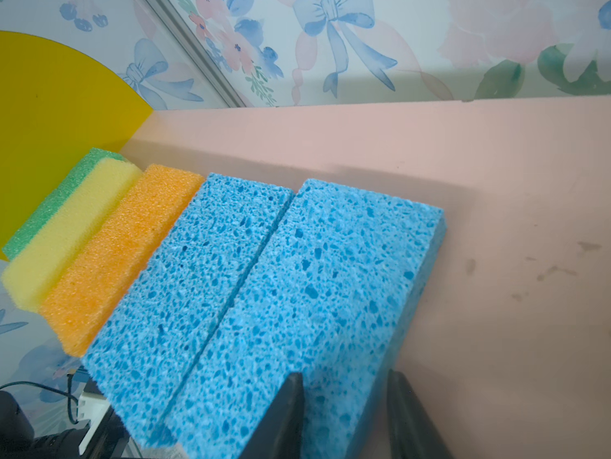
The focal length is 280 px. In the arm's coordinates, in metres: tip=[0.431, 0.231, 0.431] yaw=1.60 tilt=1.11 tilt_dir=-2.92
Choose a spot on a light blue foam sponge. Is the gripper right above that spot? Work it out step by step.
Light blue foam sponge: at (325, 302)
Where the gripper would land: (341, 387)
Gap right in the picture ≈ -0.006 m
Gap up in the picture ≈ 0.027 m
Picture right, in the arm's axes = (cos(yaw), sin(yaw)) = (cos(1.60), sin(1.60)) = (-0.029, 1.000)
Picture up, in the arm's axes = (-sin(yaw), cos(yaw)) = (-1.000, -0.029)
Move = gap right * picture right + gap up * picture up = -0.006 * (-0.029, 1.000) + 0.027 * (-1.000, -0.029) = (-0.027, -0.007) m
Goal = tip + move = (0.431, 0.231) + (-0.027, -0.007) = (0.404, 0.224) m
Distance to move = sqrt((-0.027)^2 + (-0.007)^2) = 0.028 m
Lined up (within 0.02 m)? 0.028 >= 0.02, so no
